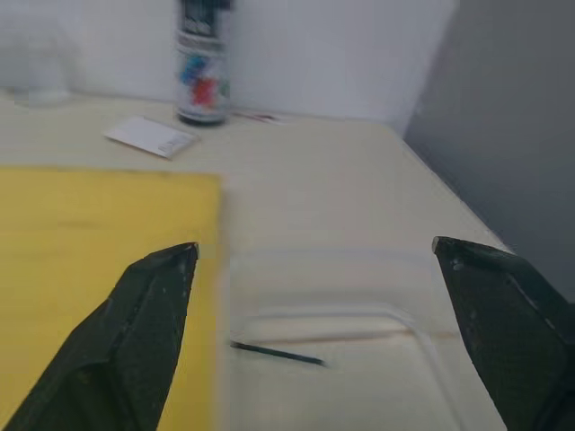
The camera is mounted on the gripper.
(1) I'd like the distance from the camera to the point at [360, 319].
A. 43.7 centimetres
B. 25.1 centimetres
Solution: B
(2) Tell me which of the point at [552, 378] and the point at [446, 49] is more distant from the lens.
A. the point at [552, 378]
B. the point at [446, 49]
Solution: B
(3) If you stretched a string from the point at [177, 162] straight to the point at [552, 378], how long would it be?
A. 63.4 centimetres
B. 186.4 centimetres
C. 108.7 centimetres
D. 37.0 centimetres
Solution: D
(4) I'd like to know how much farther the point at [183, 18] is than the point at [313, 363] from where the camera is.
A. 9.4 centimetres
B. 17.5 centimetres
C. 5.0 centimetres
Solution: B
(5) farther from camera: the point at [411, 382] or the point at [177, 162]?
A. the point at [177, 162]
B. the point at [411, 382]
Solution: A
